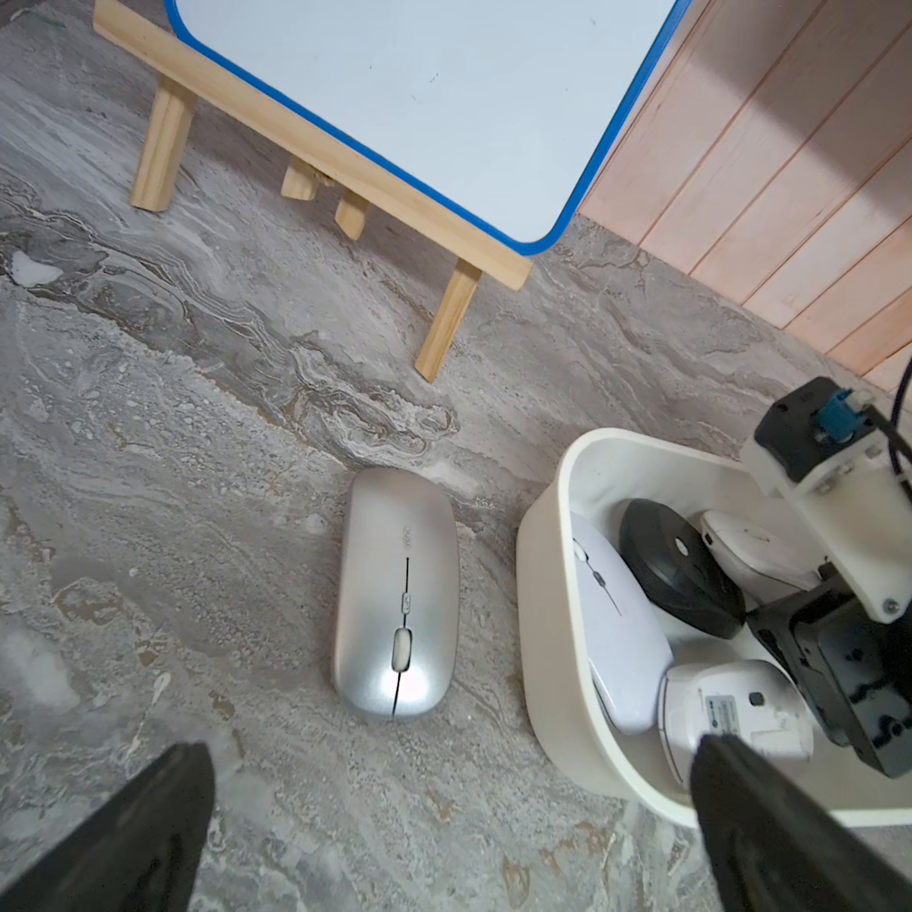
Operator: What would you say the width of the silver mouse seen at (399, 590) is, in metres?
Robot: 0.054
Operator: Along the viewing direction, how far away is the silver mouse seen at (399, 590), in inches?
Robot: 8.7
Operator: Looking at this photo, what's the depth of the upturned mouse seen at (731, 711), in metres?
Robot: 0.241
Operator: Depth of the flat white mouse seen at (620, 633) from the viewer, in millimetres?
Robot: 254
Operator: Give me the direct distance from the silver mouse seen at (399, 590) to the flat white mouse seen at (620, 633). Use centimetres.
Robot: 11.5
